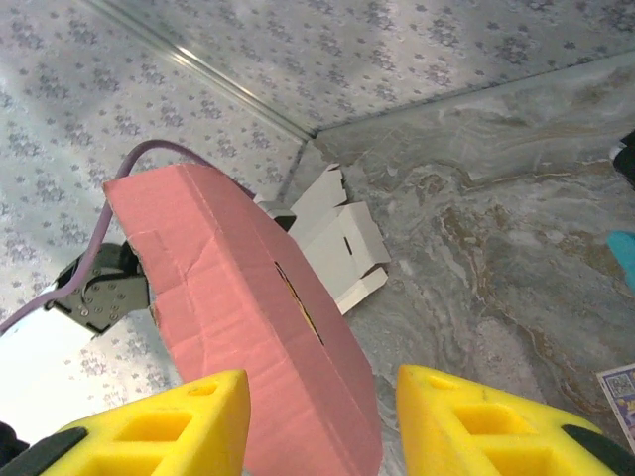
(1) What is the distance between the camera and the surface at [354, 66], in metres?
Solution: Roughly 0.632 metres.
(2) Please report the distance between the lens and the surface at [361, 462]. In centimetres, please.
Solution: 12.4 centimetres or so.
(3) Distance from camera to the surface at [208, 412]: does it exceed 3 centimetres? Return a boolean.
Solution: true
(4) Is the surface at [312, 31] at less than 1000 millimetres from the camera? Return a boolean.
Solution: true
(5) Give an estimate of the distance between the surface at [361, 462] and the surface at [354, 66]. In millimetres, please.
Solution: Estimated: 620 millimetres.
